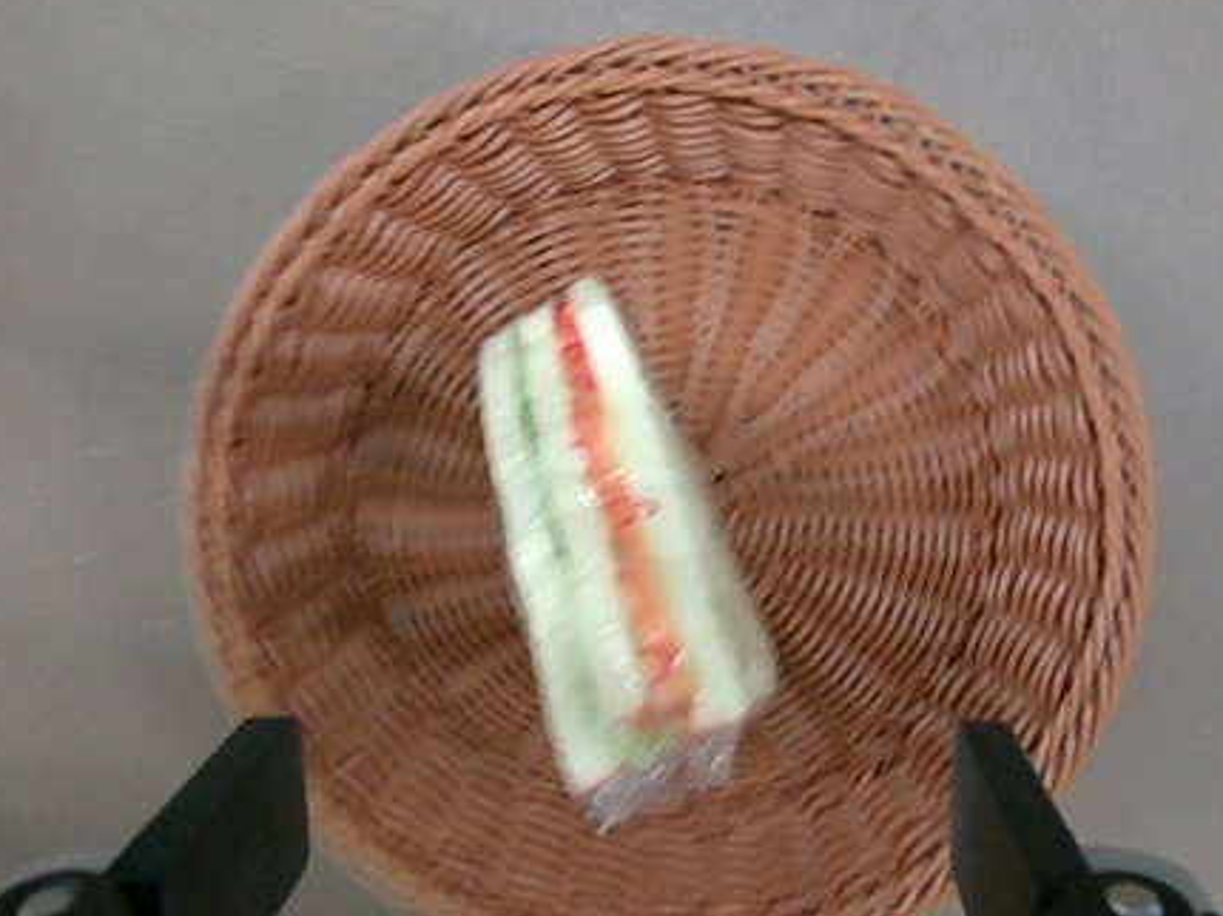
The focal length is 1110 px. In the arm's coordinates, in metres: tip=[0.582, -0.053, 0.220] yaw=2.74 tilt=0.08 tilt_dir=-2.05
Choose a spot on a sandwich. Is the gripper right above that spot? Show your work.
Sandwich: at (612, 547)
Spot straight below the gripper: (667, 541)
Error right in the image ≈ -0.014 m
Error up in the image ≈ 0.000 m
Image right, in the arm's axes = (cos(yaw), sin(yaw)) = (cos(2.74), sin(2.74)) = (-0.920, 0.391)
Image up, in the arm's axes = (-sin(yaw), cos(yaw)) = (-0.391, -0.920)
Move = error right × image right + error up × image up = -0.014 × (-0.920, 0.391) + 0.000 × (-0.391, -0.920) = (0.013, -0.005) m
Target = tip + move = (0.582, -0.053) + (0.013, -0.005) = (0.595, -0.058) m
Length of the move = √(0.013² + (-0.005)²) = 0.014 m
Lined up (within 0.02 m)? 0.014 < 0.02, so yes
